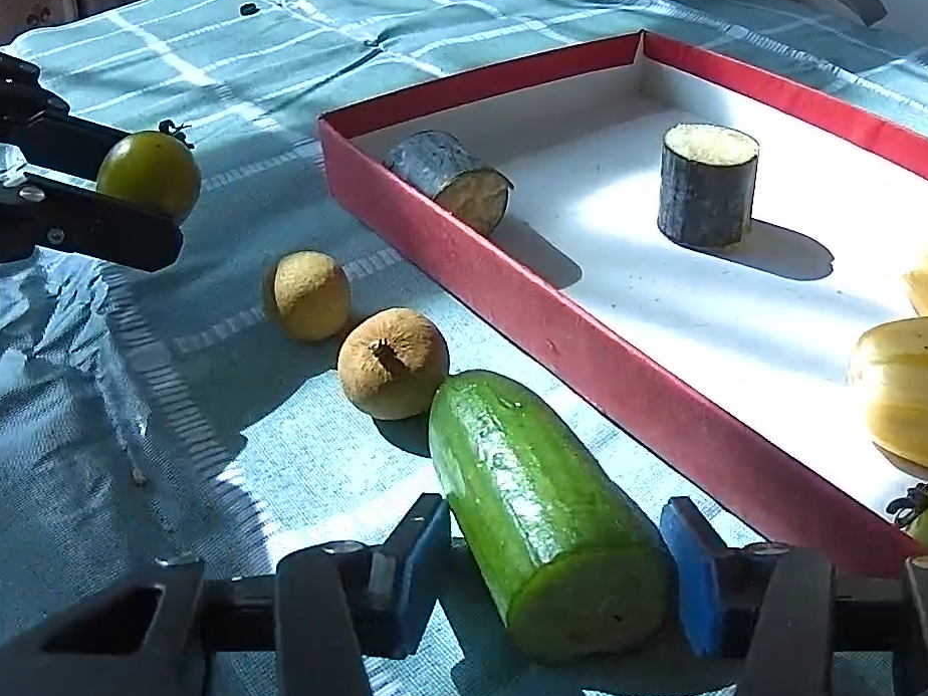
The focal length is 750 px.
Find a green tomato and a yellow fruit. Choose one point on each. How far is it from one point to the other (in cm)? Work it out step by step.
Green tomato: pixel (151, 169), depth ≈ 19.1 cm
Yellow fruit: pixel (307, 286), depth ≈ 20.4 cm
Difference across the image ≈ 5.8 cm
Depth difference = 20.4 − 19.1 = 1.3 cm
Distance = √(difference across the image² + depth difference²) = √(5.8² + 1.3²) = 5.9 cm
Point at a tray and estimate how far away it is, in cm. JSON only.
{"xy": [720, 359], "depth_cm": 21.6}
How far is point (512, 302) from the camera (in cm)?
20.2
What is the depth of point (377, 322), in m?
0.188
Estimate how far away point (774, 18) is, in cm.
52.9
